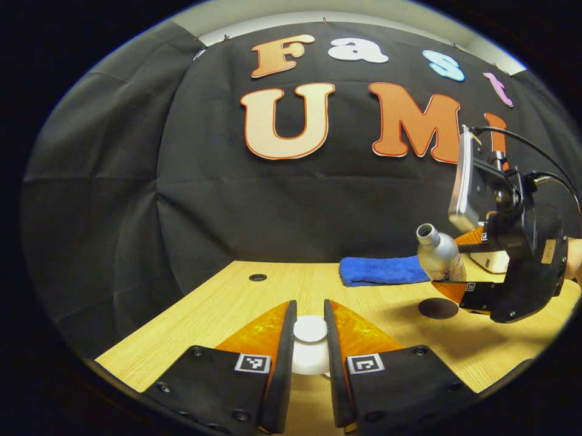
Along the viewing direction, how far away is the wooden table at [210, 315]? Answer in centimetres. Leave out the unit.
34.4

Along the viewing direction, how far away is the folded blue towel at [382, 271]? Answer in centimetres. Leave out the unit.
49.8

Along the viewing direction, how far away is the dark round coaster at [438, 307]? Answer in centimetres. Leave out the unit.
28.8

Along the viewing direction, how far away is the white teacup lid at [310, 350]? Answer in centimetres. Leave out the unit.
8.3

